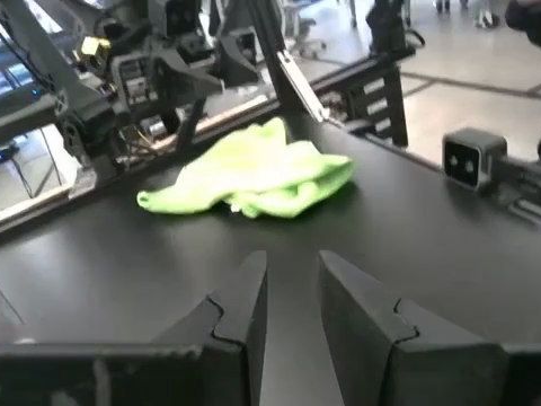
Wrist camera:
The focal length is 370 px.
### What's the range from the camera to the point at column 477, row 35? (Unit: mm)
Approximately 3456 millimeters

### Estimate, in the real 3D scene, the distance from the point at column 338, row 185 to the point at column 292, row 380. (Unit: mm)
Approximately 223 millimeters

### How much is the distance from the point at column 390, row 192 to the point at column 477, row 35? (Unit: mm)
Approximately 3892 millimeters

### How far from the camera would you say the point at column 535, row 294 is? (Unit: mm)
Approximately 236 millimeters

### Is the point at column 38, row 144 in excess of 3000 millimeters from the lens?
Yes

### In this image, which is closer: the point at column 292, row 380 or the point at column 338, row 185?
The point at column 292, row 380

